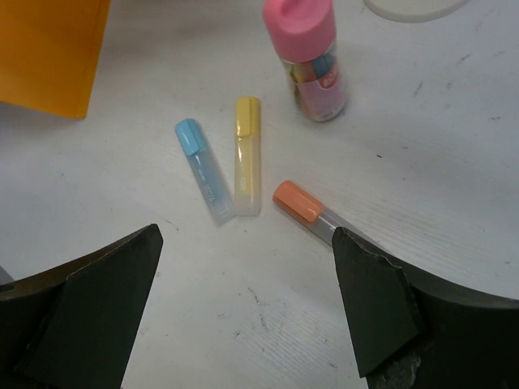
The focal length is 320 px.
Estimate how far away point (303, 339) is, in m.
0.256
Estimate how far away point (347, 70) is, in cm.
29.7
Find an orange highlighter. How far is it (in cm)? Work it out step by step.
Pixel: (293, 198)
Opposite edges: (316, 234), (333, 211)
Span in pixels = sqrt((333 - 316)^2 + (234 - 211)^2) = 29 px
Physical span: about 2.4 cm
Distance = focal length * physical span / span in pixels = 320 * 2.4 / 29 = 26.5 cm
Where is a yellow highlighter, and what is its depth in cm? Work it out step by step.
Pixel: (247, 174)
Opposite edges: (247, 96), (247, 215)
Span in pixels = 215 - 96 = 119 px
Physical span: about 11.5 cm
Distance = focal length * physical span / span in pixels = 320 * 11.5 / 119 = 30.9 cm
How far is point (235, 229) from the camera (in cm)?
29.7
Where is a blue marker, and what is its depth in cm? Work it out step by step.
Pixel: (212, 184)
Opposite edges: (195, 175), (217, 165)
Span in pixels = sqrt((217 - 195)^2 + (175 - 165)^2) = 24 px
Physical span: about 2.4 cm
Distance = focal length * physical span / span in pixels = 320 * 2.4 / 24 = 32.0 cm
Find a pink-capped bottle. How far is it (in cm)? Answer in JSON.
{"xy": [302, 28], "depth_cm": 18.2}
